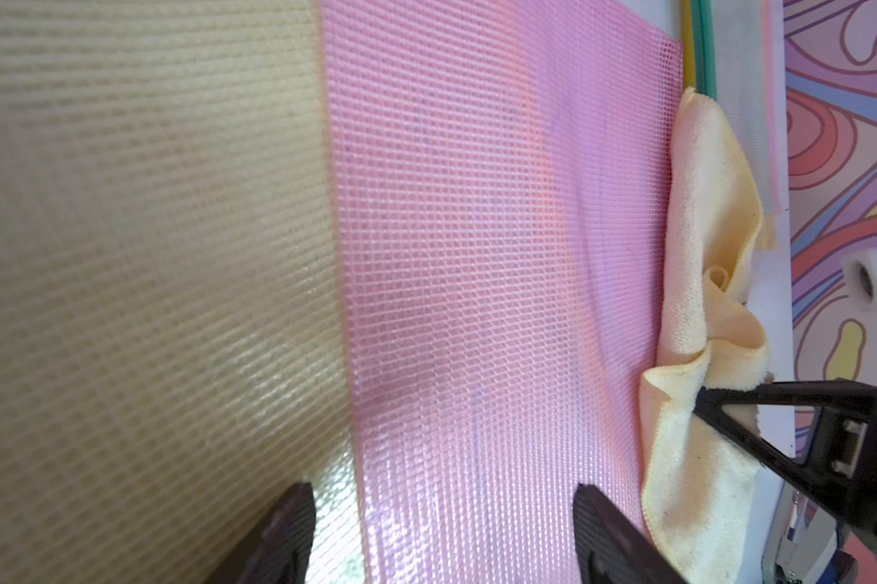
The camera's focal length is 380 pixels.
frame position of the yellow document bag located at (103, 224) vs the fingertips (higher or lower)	higher
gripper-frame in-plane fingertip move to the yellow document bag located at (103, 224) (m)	left: 0.064 and up: 0.067
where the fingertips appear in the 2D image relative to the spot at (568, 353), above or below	below
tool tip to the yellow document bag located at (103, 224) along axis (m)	0.008
